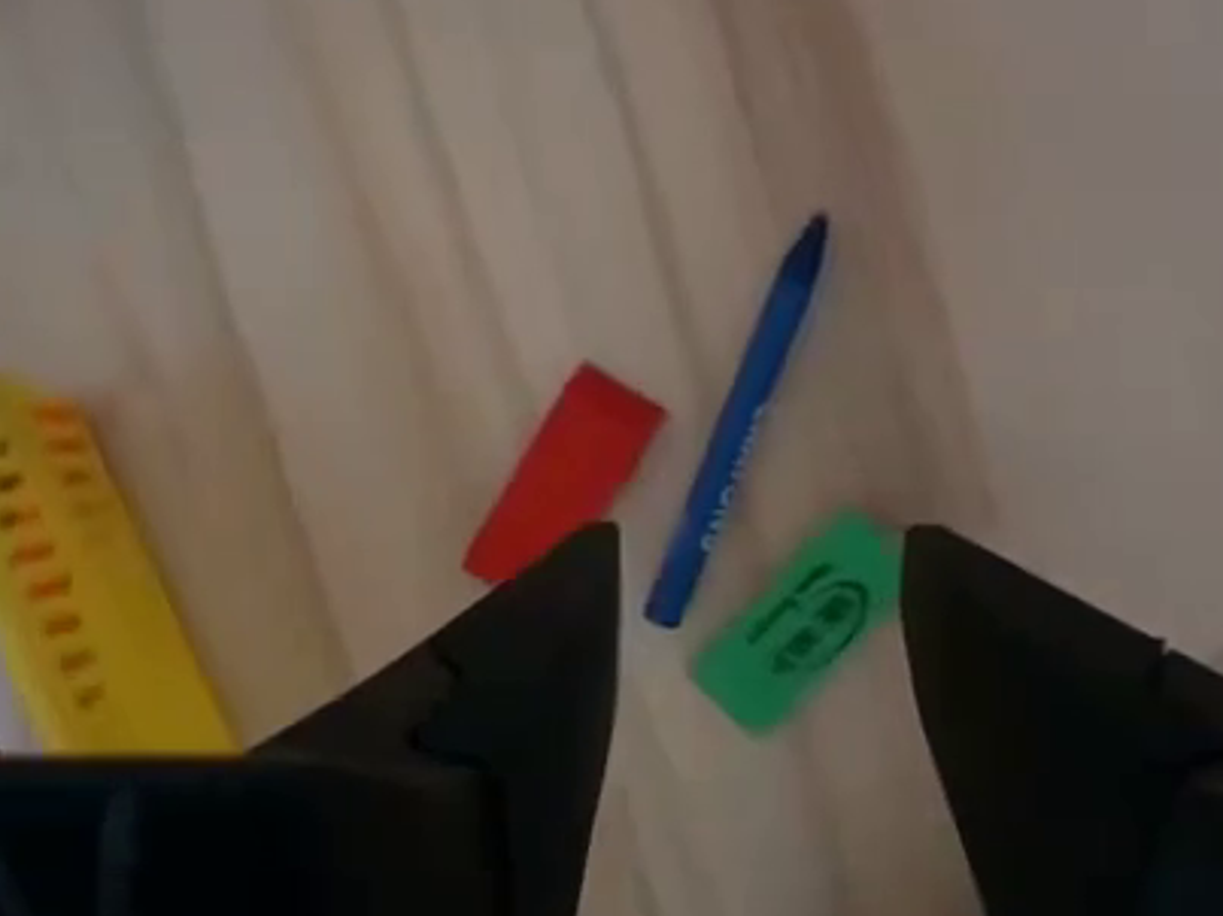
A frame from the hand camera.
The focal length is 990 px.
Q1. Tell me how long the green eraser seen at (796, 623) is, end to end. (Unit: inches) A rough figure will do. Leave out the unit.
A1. 2

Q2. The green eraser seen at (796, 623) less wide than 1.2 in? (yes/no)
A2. yes

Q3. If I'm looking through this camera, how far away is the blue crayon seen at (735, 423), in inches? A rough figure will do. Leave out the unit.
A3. 8

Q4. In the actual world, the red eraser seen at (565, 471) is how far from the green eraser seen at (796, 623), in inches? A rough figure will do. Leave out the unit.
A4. 2

